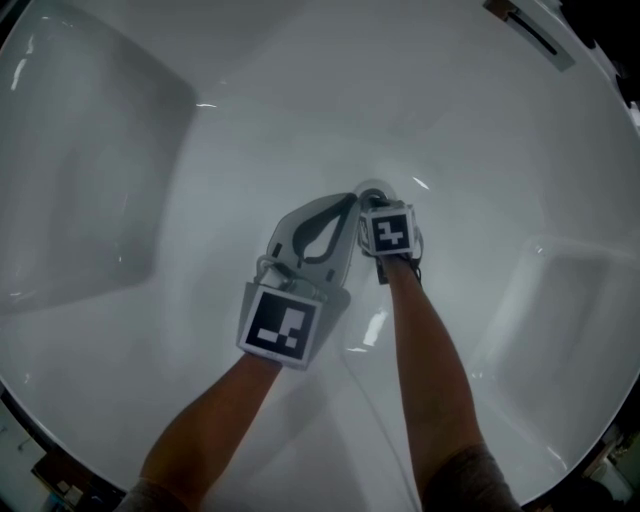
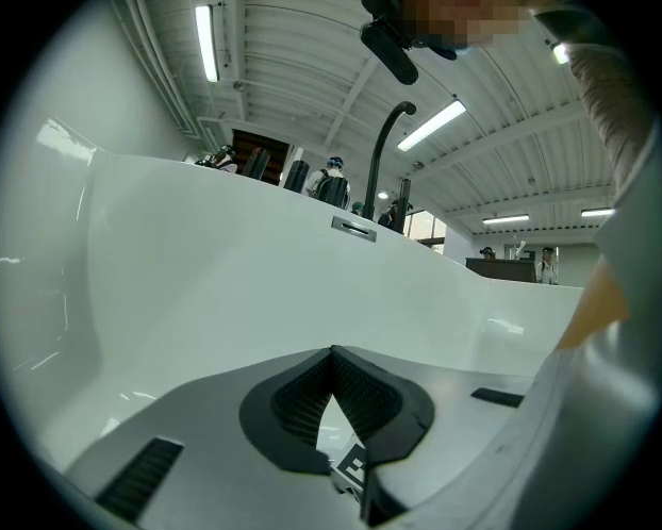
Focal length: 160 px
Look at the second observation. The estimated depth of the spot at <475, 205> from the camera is 311.1 cm.
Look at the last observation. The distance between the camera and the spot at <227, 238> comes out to 26.0 cm.
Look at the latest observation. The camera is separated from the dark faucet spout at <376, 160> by 39.7 cm.
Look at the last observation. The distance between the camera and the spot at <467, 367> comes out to 50.2 cm.
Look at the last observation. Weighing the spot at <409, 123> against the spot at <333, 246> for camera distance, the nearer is the spot at <333, 246>.
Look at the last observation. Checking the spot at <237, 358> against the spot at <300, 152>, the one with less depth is the spot at <237, 358>.
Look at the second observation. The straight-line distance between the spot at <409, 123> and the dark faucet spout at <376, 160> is 257.9 cm.
